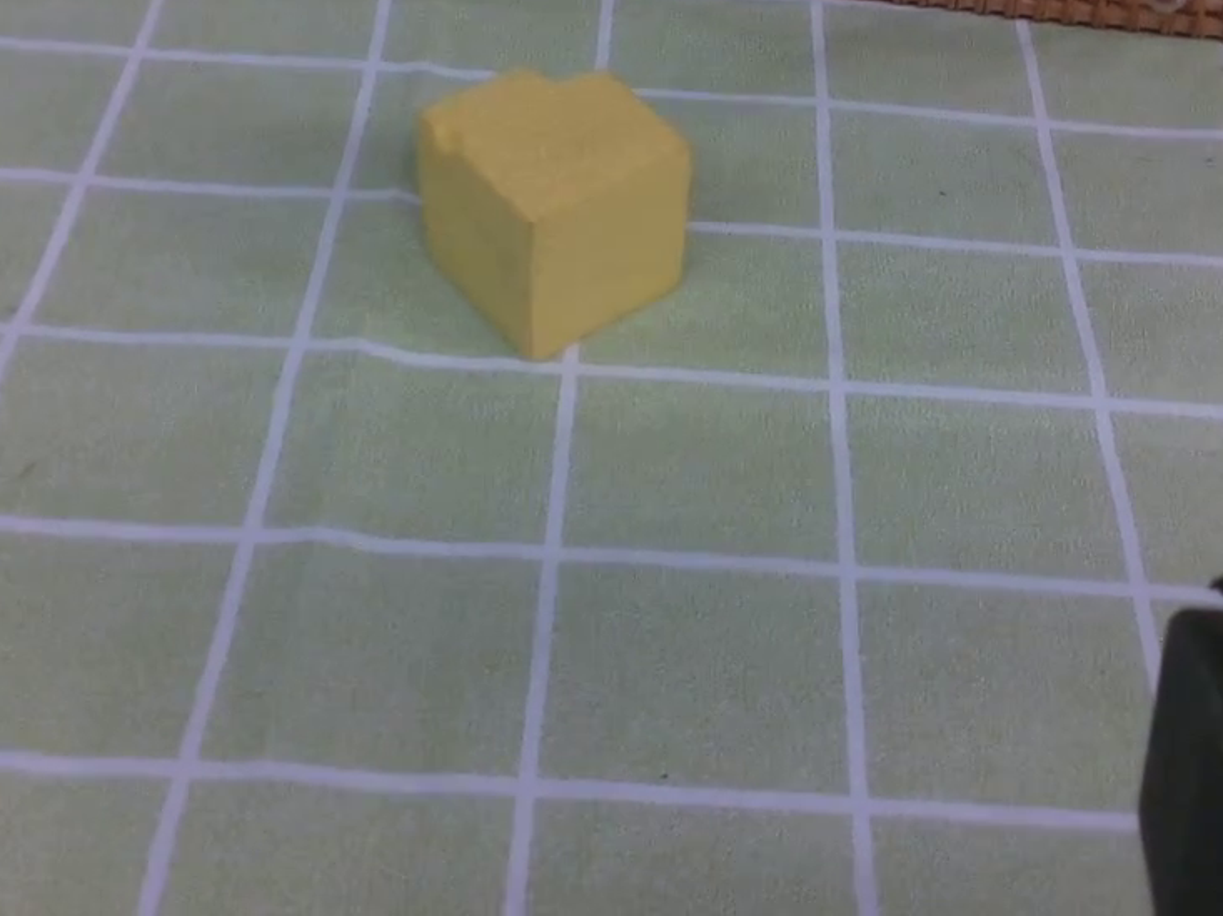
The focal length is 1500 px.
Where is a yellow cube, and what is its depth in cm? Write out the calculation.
Position in the image: (553, 207)
Endpoints: (493, 80), (623, 316)
Apparent span = √((623 − 493)² + (316 − 80)²) = 269 px
True span ≈ 4.7 cm
Depth = focal length × true span ÷ apparent span = 1500 × 4.7 ÷ 269 = 26.2 cm
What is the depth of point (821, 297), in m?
0.28
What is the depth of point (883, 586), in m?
0.24
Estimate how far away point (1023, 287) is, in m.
0.29
